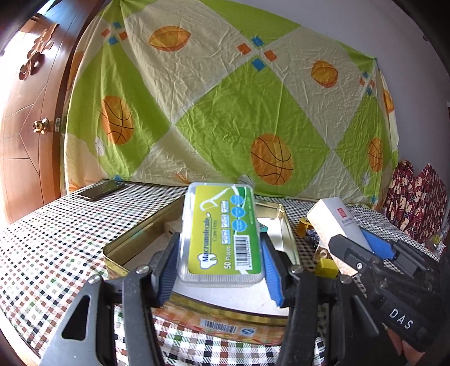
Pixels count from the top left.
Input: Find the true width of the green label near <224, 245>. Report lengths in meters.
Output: About 0.042 meters
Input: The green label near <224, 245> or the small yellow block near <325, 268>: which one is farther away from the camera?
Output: The small yellow block
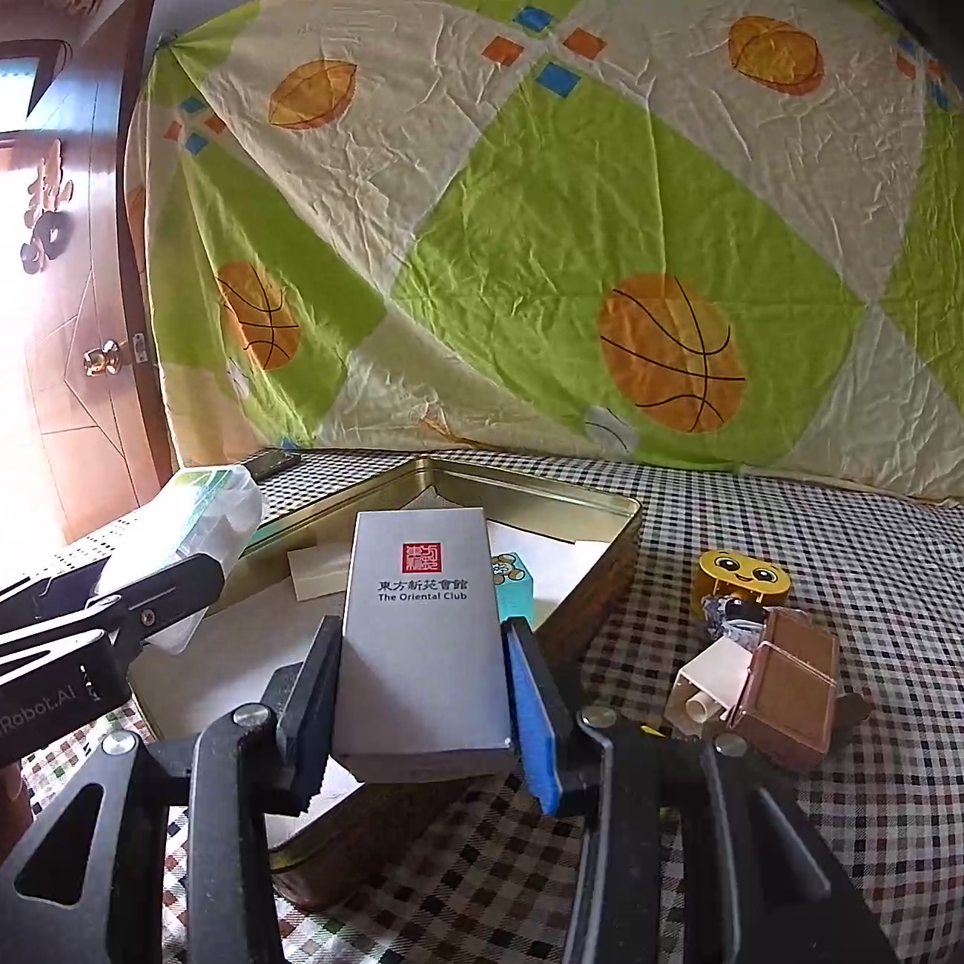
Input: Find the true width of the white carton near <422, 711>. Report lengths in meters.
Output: About 0.038 meters
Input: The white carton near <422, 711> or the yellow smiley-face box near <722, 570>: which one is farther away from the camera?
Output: The yellow smiley-face box
